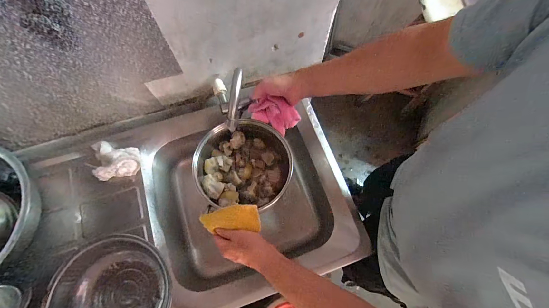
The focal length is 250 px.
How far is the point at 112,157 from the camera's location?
1.974 feet

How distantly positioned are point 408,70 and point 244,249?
42.4 cm

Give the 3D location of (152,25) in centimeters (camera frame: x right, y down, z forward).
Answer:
(-22.2, -23.4, 44.6)

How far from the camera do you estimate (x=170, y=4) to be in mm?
422

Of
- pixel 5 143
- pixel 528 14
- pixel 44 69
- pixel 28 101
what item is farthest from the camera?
pixel 5 143

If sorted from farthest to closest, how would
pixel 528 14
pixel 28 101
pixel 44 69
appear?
pixel 28 101 > pixel 44 69 > pixel 528 14

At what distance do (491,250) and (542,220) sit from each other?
0.05m

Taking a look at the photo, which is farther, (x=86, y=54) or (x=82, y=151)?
(x=82, y=151)

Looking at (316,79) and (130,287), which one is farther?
(130,287)

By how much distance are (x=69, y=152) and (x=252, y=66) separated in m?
0.54

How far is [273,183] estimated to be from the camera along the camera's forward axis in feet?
2.08

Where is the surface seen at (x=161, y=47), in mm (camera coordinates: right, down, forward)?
(-229, -216, 498)

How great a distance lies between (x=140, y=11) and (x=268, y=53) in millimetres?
291

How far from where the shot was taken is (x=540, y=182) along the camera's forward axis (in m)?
0.19

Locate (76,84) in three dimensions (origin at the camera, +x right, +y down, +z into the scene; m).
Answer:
(-0.414, -0.147, 0.516)

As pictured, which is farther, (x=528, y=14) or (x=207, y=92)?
(x=207, y=92)

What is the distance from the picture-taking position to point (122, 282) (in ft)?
1.83

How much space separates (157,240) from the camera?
592 mm

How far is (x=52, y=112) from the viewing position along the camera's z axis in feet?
1.86

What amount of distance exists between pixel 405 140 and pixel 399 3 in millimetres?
785

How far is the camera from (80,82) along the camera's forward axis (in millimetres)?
515

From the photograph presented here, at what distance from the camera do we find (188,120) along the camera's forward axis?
0.70 m

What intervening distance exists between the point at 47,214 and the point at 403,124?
1684mm
